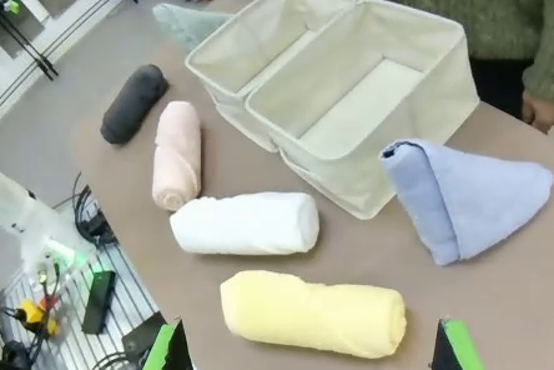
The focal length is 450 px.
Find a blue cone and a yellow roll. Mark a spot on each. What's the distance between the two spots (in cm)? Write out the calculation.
Blue cone: at (469, 200), depth ≈ 48.4 cm
Yellow roll: at (312, 313), depth ≈ 51.7 cm
Gap in the image plane ≈ 21.9 cm
Depth gap = 51.7 − 48.4 = 3.3 cm
Straight-line distance = √(gap in the image plane² + depth gap²) = √(21.9² + 3.3²) = 22.1 cm
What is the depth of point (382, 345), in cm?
48.1
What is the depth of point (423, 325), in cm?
53.2
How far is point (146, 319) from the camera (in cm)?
86.2
